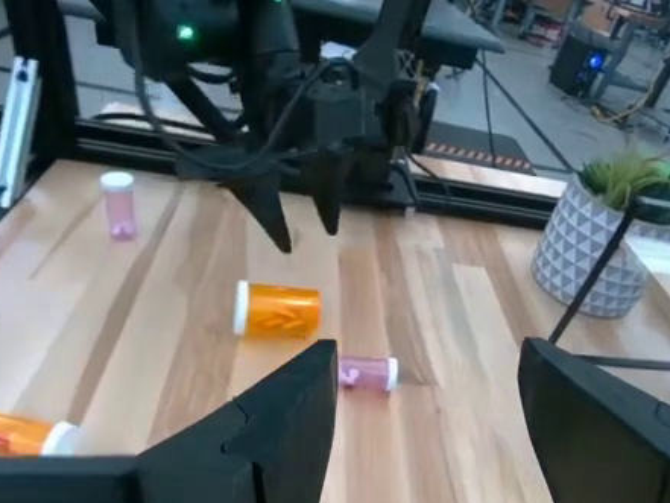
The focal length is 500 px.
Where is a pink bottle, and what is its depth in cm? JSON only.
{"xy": [116, 181], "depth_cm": 45.3}
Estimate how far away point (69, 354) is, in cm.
36.9
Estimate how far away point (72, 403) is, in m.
0.34
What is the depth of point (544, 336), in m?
0.51
